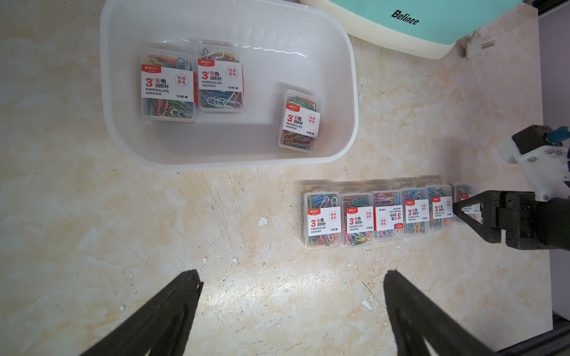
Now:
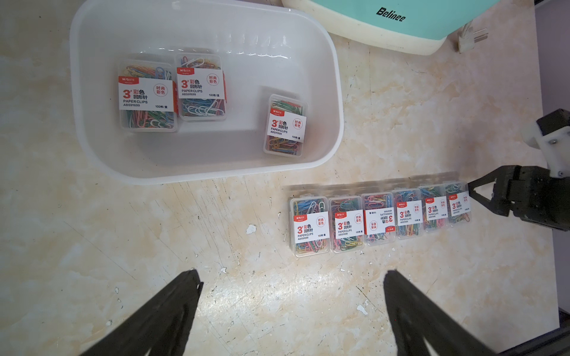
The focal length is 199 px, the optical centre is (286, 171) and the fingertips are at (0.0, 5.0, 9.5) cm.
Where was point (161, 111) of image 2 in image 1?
[181, 100]
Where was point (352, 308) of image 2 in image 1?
[357, 303]
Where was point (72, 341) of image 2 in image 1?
[86, 324]
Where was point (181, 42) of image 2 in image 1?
[201, 34]
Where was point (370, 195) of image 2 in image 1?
[380, 193]
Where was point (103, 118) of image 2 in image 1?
[126, 104]
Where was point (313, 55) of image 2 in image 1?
[330, 54]
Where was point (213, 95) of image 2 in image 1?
[232, 88]
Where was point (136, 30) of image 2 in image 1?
[160, 20]
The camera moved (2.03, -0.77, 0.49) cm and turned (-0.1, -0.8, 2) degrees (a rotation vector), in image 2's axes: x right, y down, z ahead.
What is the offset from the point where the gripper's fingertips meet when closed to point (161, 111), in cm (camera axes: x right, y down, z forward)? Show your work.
Same point in image 1: (181, 100)
Lens distortion: small
Corrected for the turn = (181, 100) rotated by (0.1, 0.8, -2) degrees = (182, 104)
Disparity in x = 182 - 161 = 21 px
Pixels from centre = 182 - 286 = -104 px
Depth = (focal length * move right - pixels from centre * move ahead) / disparity = (199 * 2.03 - (-104) * 0.49) / 21 = (403.97 - (-50.96)) / 21 = 454.93 / 21 = 21.7 cm
Right of the camera ~ -13.7 cm
Down from the camera ~ -6.2 cm
Offset = (right, down, depth) - fingertips = (-13.7, -6.2, 21.7) - (0.0, 5.0, 9.5) = (-13.7, -11.2, 12.2) cm
Would the fingertips close on that exact spot? no
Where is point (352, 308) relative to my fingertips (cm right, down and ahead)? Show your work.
Same point in image 1: (357, 303)
Lens distortion: small, but non-square pixels can throw off triangulation
Depth ~ 29.0 cm
Right of the camera ~ 9.6 cm
Down from the camera ~ 18.7 cm
Offset = (right, down, depth) - fingertips = (9.6, 18.7, 29.0) - (0.0, 5.0, 9.5) = (9.6, 13.7, 19.5) cm
Would the fingertips close on that exact spot? no
